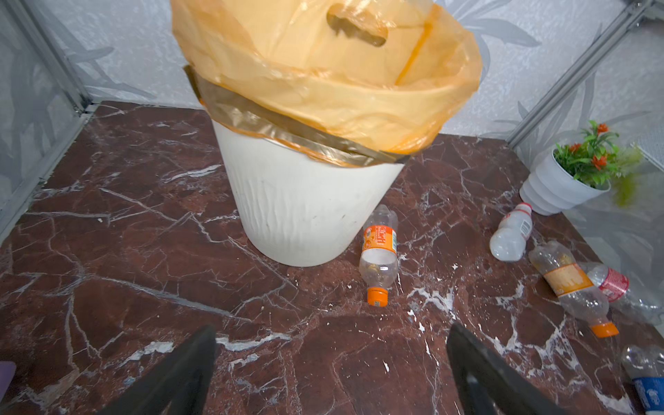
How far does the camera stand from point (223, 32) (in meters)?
0.140

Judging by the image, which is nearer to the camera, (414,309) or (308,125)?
(308,125)

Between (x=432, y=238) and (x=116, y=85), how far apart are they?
0.748 m

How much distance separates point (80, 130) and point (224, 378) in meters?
0.508

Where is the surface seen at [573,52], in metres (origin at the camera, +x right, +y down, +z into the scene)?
(0.628, -0.370, 0.598)

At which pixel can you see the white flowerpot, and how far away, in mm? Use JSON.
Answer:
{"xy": [552, 186], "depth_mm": 530}

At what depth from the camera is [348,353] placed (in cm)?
32.7

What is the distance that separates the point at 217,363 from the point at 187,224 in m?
0.204

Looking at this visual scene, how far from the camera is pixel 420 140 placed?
190mm

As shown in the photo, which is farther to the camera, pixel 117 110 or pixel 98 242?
pixel 117 110

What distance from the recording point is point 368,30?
1.012 feet

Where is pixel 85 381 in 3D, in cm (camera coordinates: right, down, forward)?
(-27.2, 18.3, 25.8)

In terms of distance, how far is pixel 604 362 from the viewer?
0.400 m

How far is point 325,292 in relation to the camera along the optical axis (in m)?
0.369

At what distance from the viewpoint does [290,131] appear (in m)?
0.167

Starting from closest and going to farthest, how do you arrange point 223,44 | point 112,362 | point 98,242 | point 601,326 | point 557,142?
point 223,44, point 112,362, point 98,242, point 601,326, point 557,142

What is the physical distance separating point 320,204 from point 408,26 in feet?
0.781

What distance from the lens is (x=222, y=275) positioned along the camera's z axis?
0.349 meters
